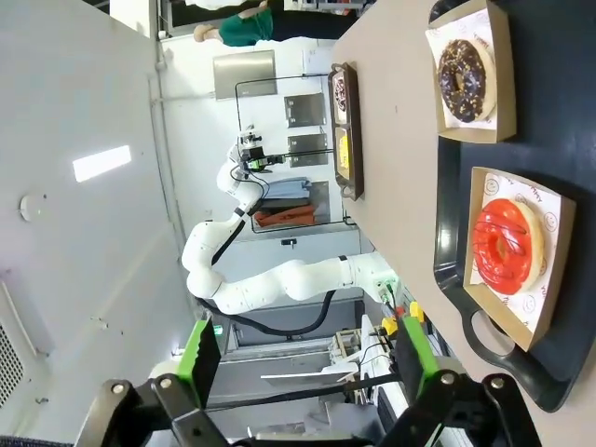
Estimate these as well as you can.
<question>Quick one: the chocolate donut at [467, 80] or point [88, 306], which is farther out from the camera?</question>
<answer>That would be point [88, 306].</answer>
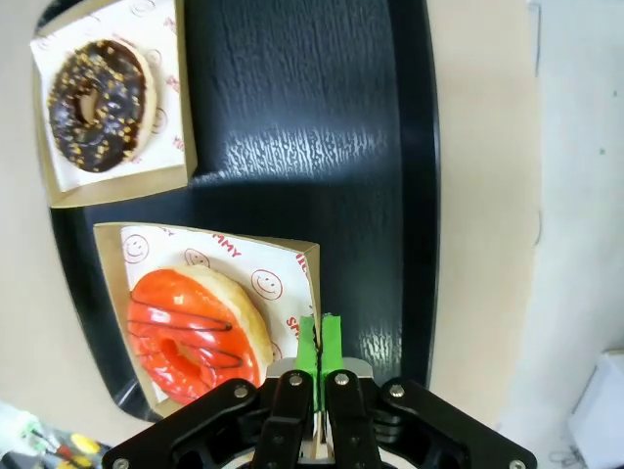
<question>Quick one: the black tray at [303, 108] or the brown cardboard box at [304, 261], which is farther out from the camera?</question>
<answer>That would be the black tray.</answer>
